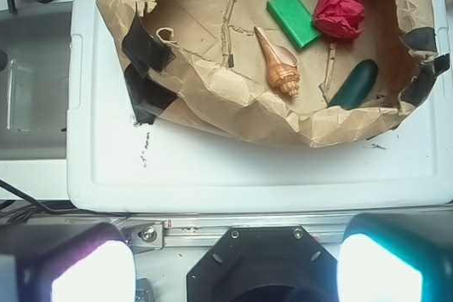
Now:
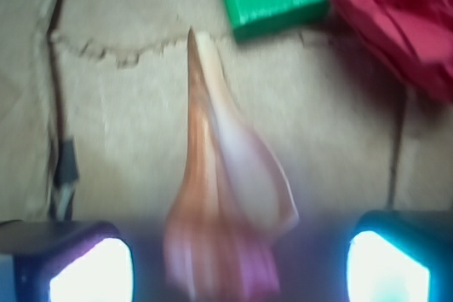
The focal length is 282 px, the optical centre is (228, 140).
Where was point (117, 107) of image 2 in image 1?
[246, 46]
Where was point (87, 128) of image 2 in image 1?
[237, 51]
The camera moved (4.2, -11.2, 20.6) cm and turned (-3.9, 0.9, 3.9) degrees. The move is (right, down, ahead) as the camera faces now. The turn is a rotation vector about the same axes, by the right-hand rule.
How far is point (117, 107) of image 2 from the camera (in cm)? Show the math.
In image 1: (246, 46)
Lens distortion: small
Without the rotation = (246, 46) rotated by (3.9, -0.9, -3.9) degrees = (235, 23)
Disparity in x = 235 - 117 = 118 px
Pixels from centre = 235 - 228 = 7 px
Depth = (focal length * move right - pixels from centre * move ahead) / disparity = (282 * 4.2 - 7 * 20.6) / 118 = (1184.4 - 144.2) / 118 = 1040.2 / 118 = 8.8 cm
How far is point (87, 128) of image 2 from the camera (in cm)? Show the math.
In image 1: (237, 51)
Lens distortion: small
Without the rotation = (237, 51) rotated by (3.9, -0.9, -3.9) degrees = (226, 29)
Disparity in x = 226 - 87 = 139 px
Pixels from centre = 226 - 228 = -2 px
Depth = (focal length * move right - pixels from centre * move ahead) / disparity = (282 * 4.2 - (-2) * 20.6) / 139 = (1184.4 - (-41.2)) / 139 = 1225.6 / 139 = 8.8 cm
